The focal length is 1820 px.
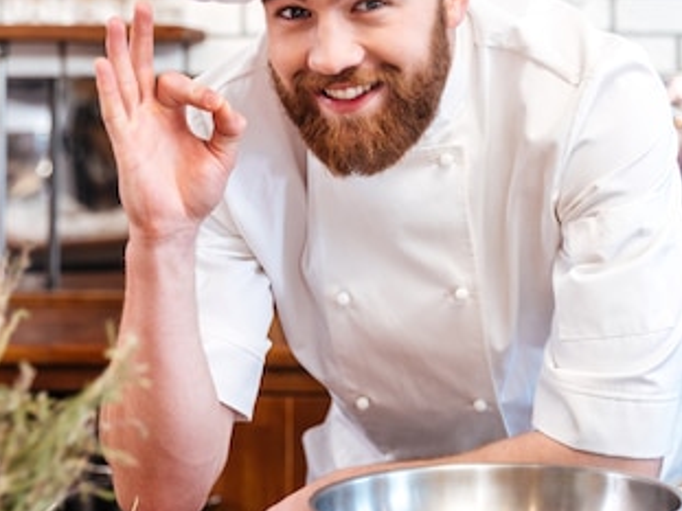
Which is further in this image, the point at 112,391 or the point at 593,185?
the point at 593,185

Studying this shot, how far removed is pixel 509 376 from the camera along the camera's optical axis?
2703 mm

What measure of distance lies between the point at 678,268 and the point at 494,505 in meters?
0.73

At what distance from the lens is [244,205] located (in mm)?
2674

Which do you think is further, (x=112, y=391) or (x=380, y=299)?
(x=380, y=299)

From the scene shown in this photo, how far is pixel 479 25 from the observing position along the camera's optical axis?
2.68m

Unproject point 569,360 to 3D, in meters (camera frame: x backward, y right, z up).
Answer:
(-2.44, 0.31, -0.14)

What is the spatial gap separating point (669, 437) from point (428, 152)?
531mm

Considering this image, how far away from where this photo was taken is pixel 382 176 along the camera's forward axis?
8.62ft

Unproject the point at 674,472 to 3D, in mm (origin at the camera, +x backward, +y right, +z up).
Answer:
(-2810, 515, -335)

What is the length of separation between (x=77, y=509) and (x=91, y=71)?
1166mm

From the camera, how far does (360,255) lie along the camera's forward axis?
8.81ft

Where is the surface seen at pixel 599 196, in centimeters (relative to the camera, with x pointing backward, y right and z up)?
(-251, 36, 8)

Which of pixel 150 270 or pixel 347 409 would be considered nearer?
pixel 150 270

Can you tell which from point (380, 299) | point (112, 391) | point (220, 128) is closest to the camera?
point (112, 391)

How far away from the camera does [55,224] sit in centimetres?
452

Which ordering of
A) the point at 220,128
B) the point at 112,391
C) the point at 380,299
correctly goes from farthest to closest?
the point at 380,299, the point at 220,128, the point at 112,391

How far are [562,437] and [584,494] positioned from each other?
0.55 m

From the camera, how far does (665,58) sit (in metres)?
4.41

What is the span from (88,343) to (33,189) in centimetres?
84

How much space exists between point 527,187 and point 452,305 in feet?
0.68

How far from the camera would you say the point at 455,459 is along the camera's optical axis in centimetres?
232

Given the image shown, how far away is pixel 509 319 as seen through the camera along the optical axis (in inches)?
105
